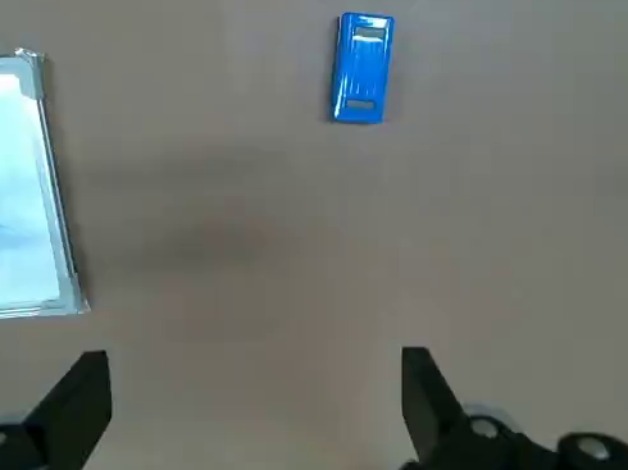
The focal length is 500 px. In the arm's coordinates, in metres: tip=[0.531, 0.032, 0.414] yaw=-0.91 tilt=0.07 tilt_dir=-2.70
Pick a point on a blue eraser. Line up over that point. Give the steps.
Blue eraser: pixel (367, 33)
Where the gripper would land: (286, 161)
Offset right in the picture ~ 0.083 m
Offset up in the picture ~ 0.133 m
Picture right, in the arm's axes = (cos(yaw), sin(yaw)) = (cos(-0.91), sin(-0.91)) = (0.614, -0.790)
Picture up, in the arm's axes = (-sin(yaw), cos(yaw)) = (0.790, 0.614)
Move = offset right * picture right + offset up * picture up = 0.083 * (0.614, -0.790) + 0.133 * (0.790, 0.614) = (0.156, 0.016) m
New position = tip + move = (0.531, 0.032) + (0.156, 0.016) = (0.687, 0.048) m
Distance to move = sqrt(0.156**2 + 0.016**2) = 0.157 m
Lined up already (within 0.02 m)? 0.157 >= 0.02, so no
